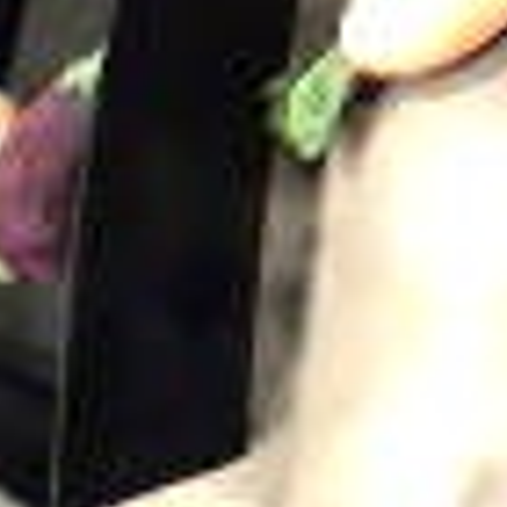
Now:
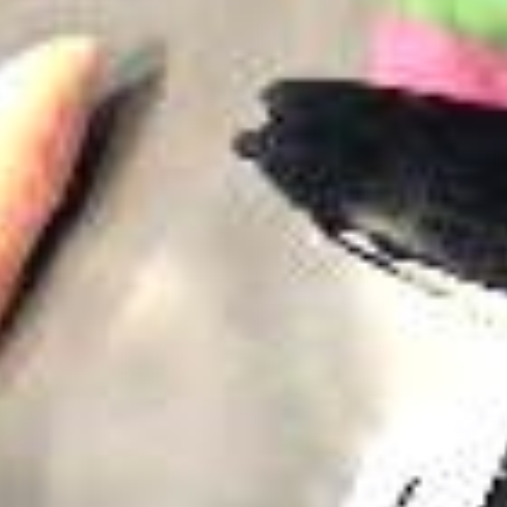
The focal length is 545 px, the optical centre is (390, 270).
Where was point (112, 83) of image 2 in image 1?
out of view
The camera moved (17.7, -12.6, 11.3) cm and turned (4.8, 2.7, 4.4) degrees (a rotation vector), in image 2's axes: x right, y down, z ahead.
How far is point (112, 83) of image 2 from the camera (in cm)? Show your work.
In image 1: out of view, so can't triangulate
Estimated depth ≈ 16.9 cm
